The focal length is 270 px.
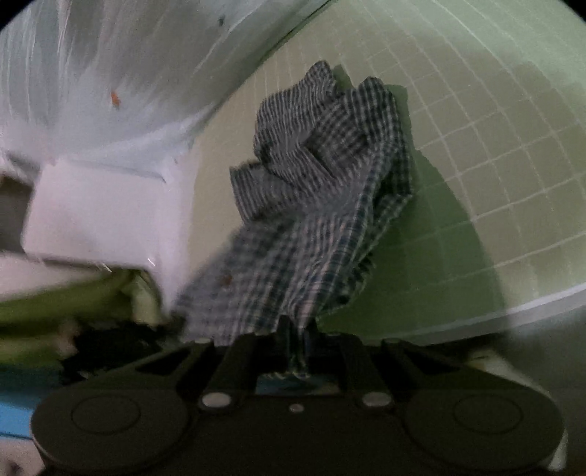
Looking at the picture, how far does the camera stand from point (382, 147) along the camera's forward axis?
0.789 feet

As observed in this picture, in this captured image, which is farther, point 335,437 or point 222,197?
point 222,197

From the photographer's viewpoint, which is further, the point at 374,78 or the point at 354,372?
the point at 374,78

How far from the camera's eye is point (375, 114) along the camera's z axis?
256mm

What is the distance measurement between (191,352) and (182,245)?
0.651 metres

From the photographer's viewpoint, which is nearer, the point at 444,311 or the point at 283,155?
the point at 444,311

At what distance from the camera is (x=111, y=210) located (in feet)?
2.684

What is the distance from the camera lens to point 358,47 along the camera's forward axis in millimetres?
308

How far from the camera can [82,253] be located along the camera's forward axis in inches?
29.73

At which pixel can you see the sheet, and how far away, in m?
(494,121), 0.182 m

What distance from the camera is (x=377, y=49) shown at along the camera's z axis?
284 mm

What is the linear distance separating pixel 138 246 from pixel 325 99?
859mm

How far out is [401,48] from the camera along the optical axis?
257 millimetres

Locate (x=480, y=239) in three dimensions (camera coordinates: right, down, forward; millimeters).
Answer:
(150, -11, 192)

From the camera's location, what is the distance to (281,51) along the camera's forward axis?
45.8cm

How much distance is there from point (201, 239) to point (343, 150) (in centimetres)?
40.7

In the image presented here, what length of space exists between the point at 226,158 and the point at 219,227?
152 millimetres

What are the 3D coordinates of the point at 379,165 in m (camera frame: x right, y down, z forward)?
(0.067, -0.074, 0.217)
